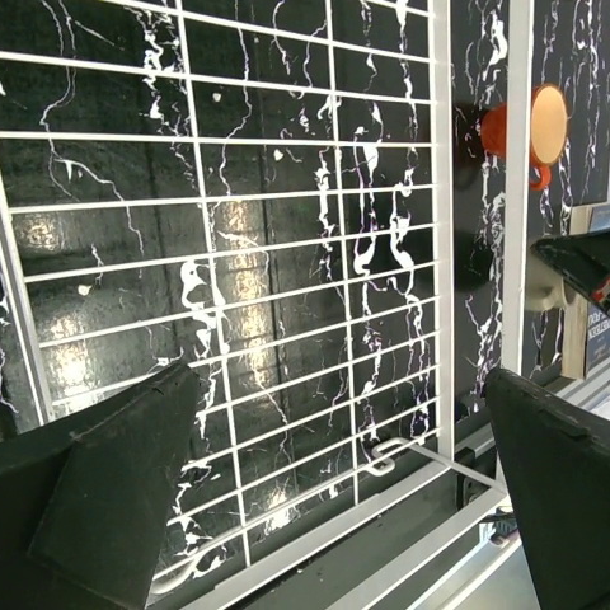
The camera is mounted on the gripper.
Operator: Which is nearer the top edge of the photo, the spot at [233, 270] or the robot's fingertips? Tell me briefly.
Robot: The spot at [233, 270] is closer to the top edge than the robot's fingertips.
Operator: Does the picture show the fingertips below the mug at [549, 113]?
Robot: Yes.
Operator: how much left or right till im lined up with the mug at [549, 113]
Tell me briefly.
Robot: Measured left/right from the fingertips, the mug at [549, 113] sits 164 mm right.
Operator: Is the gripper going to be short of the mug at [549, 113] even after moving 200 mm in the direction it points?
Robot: yes
